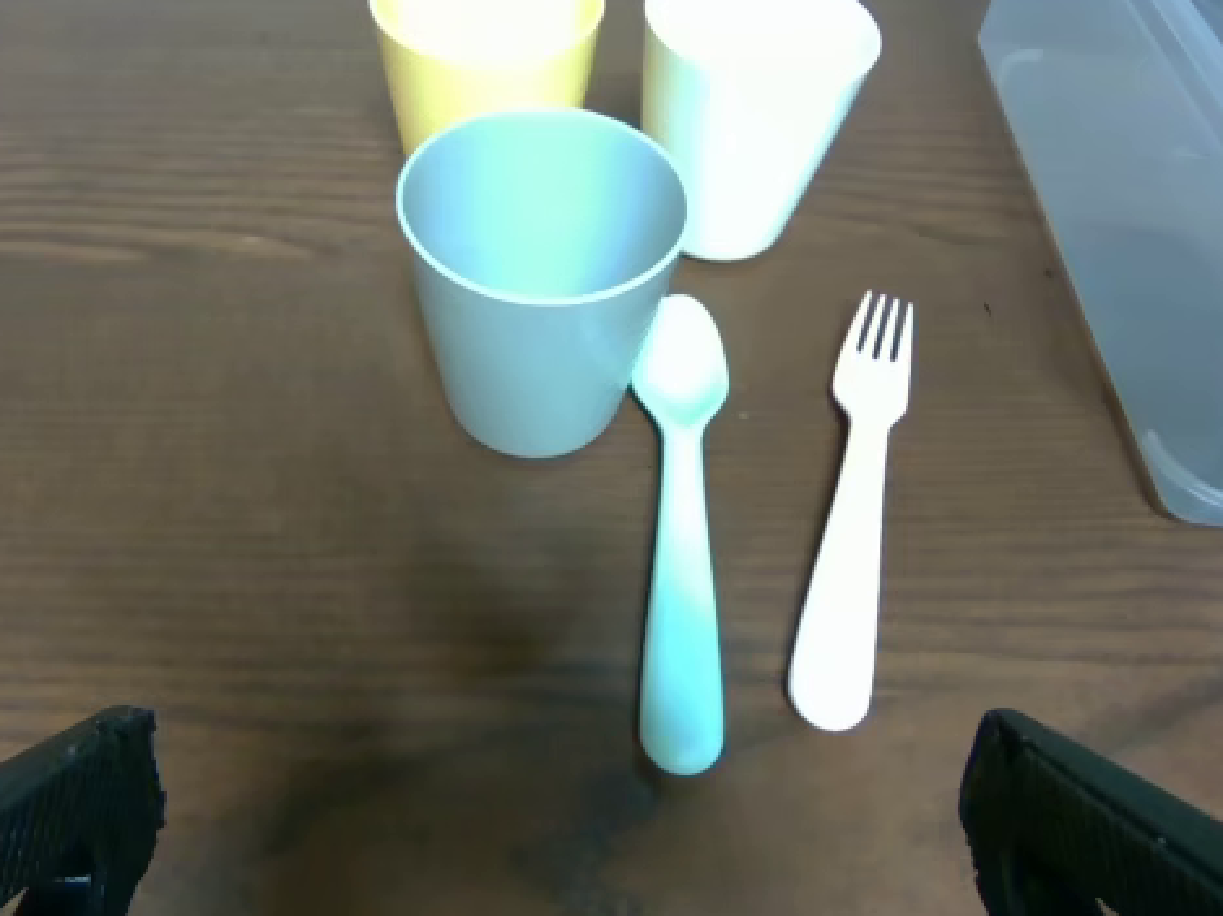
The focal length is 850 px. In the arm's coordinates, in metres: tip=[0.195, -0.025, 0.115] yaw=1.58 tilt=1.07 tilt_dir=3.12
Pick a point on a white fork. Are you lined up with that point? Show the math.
White fork: at (831, 680)
Where the gripper would land if lowered straight down: (509, 911)
Offset right in the picture ~ 0.086 m
Offset up in the picture ~ 0.057 m
Picture right, in the arm's axes = (cos(yaw), sin(yaw)) = (cos(1.58), sin(1.58)) = (-0.009, 1.000)
Picture up, in the arm's axes = (-sin(yaw), cos(yaw)) = (-1.000, -0.009)
Move = offset right * picture right + offset up * picture up = 0.086 * (-0.009, 1.000) + 0.057 * (-1.000, -0.009) = (-0.058, 0.085) m
Target = tip + move = (0.195, -0.025) + (-0.058, 0.085) = (0.137, 0.060) m
Distance to move = sqrt((-0.058)**2 + 0.085**2) = 0.103 m
Lined up (within 0.02 m)? 0.103 >= 0.02, so no
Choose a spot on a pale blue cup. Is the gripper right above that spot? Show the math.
Pale blue cup: at (539, 204)
Where the gripper would land if lowered straight down: (509, 911)
Offset right in the picture ~ 0.001 m
Offset up in the picture ~ 0.185 m
Picture right, in the arm's axes = (cos(yaw), sin(yaw)) = (cos(1.58), sin(1.58)) = (-0.009, 1.000)
Picture up, in the arm's axes = (-sin(yaw), cos(yaw)) = (-1.000, -0.009)
Move = offset right * picture right + offset up * picture up = 0.001 * (-0.009, 1.000) + 0.185 * (-1.000, -0.009) = (-0.185, -0.001) m
Target = tip + move = (0.195, -0.025) + (-0.185, -0.001) = (0.010, -0.026) m
Distance to move = sqrt((-0.185)**2 + (-0.001)**2) = 0.185 m
Lined up (within 0.02 m)? 0.185 >= 0.02, so no
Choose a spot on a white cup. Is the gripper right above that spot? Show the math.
White cup: at (761, 61)
Where the gripper would land if lowered straight down: (509, 911)
Offset right in the picture ~ 0.065 m
Offset up in the picture ~ 0.216 m
Picture right, in the arm's axes = (cos(yaw), sin(yaw)) = (cos(1.58), sin(1.58)) = (-0.009, 1.000)
Picture up, in the arm's axes = (-sin(yaw), cos(yaw)) = (-1.000, -0.009)
Move = offset right * picture right + offset up * picture up = 0.065 * (-0.009, 1.000) + 0.216 * (-1.000, -0.009) = (-0.217, 0.063) m
Target = tip + move = (0.195, -0.025) + (-0.217, 0.063) = (-0.022, 0.038) m
Distance to move = sqrt((-0.217)**2 + 0.063**2) = 0.226 m
Lined up (within 0.02 m)? 0.226 >= 0.02, so no
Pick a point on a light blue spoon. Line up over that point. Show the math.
Light blue spoon: at (680, 378)
Where the gripper would land if lowered straight down: (509, 911)
Offset right in the picture ~ 0.050 m
Offset up in the picture ~ 0.157 m
Picture right, in the arm's axes = (cos(yaw), sin(yaw)) = (cos(1.58), sin(1.58)) = (-0.009, 1.000)
Picture up, in the arm's axes = (-sin(yaw), cos(yaw)) = (-1.000, -0.009)
Move = offset right * picture right + offset up * picture up = 0.050 * (-0.009, 1.000) + 0.157 * (-1.000, -0.009) = (-0.157, 0.049) m
Target = tip + move = (0.195, -0.025) + (-0.157, 0.049) = (0.038, 0.024) m
Distance to move = sqrt((-0.157)**2 + 0.049**2) = 0.164 m
Lined up before the move (within 0.02 m)? 0.164 >= 0.02, so no
